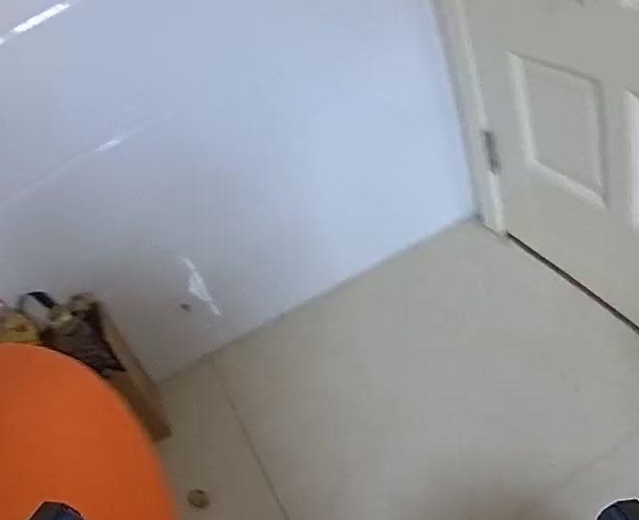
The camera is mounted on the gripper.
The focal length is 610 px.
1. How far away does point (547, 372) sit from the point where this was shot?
1.19 m.
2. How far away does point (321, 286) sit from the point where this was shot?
1.59 m.
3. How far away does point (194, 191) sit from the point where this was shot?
1.33 m.
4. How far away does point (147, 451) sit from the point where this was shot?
0.33 m.
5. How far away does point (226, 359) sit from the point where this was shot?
1.49 m.
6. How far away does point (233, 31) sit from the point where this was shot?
1.21 m.
